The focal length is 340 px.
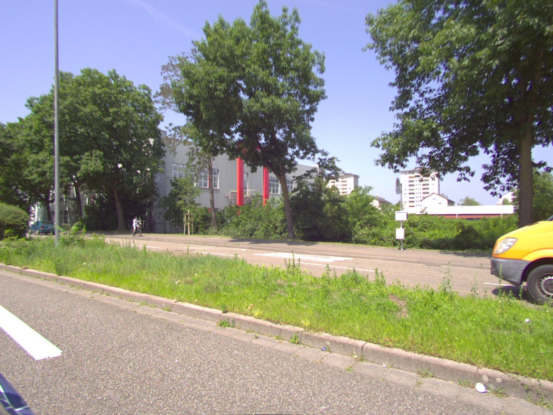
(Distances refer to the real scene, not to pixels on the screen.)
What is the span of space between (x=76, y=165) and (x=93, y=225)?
1288 cm

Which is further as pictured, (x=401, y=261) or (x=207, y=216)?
(x=207, y=216)

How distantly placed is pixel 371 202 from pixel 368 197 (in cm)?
51

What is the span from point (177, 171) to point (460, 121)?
32950 mm

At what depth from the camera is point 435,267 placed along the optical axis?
11860mm

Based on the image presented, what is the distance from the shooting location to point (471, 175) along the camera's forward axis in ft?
55.1

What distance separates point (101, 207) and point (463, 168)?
39.0 m

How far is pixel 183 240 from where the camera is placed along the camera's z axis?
79.8 feet

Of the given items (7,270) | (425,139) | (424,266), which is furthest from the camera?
(425,139)

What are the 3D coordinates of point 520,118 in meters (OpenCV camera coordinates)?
(9.26, -3.30, 13.33)

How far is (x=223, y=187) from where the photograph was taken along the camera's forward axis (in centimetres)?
5531

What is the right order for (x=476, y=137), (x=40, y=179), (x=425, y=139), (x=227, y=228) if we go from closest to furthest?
(x=425, y=139) → (x=476, y=137) → (x=227, y=228) → (x=40, y=179)

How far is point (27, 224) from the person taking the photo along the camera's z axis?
641 inches

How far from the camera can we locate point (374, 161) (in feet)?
60.0

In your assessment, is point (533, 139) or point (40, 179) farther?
point (40, 179)

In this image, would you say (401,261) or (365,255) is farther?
(365,255)

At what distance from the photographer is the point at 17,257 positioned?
32.2ft

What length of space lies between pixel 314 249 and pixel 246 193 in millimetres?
43502

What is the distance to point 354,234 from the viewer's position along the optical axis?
2650 cm

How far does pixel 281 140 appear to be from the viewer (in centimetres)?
2107

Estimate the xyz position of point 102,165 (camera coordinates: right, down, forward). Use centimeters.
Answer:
(-1678, -390, 3288)

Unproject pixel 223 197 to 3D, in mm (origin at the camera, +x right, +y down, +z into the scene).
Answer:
(-8611, -1473, 55183)

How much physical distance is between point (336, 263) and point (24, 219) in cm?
1475
